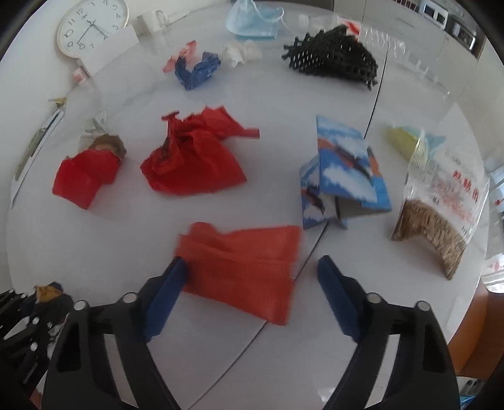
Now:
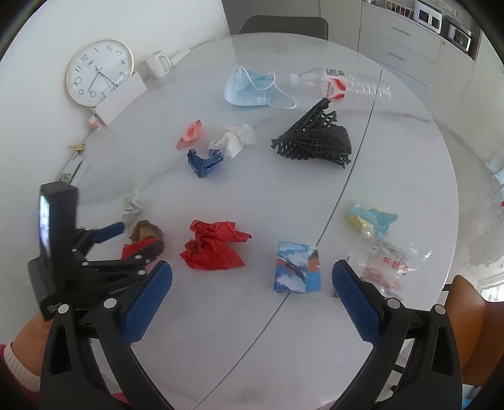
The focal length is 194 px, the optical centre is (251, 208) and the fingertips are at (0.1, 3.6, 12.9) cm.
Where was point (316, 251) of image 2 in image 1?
[370, 148]
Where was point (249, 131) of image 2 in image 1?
[253, 47]
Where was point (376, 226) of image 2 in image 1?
[426, 144]
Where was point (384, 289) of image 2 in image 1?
[459, 220]
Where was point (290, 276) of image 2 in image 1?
[346, 169]
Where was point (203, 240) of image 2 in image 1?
[180, 135]
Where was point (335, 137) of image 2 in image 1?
[359, 49]
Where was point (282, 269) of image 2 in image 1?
[331, 155]
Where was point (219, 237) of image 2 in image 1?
[206, 125]
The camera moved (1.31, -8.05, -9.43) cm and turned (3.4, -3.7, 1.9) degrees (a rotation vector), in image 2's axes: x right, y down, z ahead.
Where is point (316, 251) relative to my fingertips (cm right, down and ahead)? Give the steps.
In image 1: (370, 148)
Lens distortion: too large to triangulate
Depth by eye ≈ 19.4 cm
Right of the camera ≈ 6.9 cm
Down from the camera ≈ 4.6 cm
Offset = (right, down, depth) - fingertips = (6.9, 4.6, 19.4) - (0.1, 3.6, 12.9) = (6.8, 1.0, 6.5) cm
If I closed now, would that point be between the fingertips? no
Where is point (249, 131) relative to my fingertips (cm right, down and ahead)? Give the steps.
In image 1: (253, 47)
Lens distortion: too large to triangulate
Depth by eye ≈ 30.1 cm
Right of the camera ≈ -0.4 cm
Down from the camera ≈ -12.5 cm
Offset = (right, down, depth) - fingertips = (-0.4, -12.5, 30.1) - (0.1, 3.6, 12.9) = (-0.5, -16.1, 17.2) cm
If I closed now, would that point be between the fingertips? no
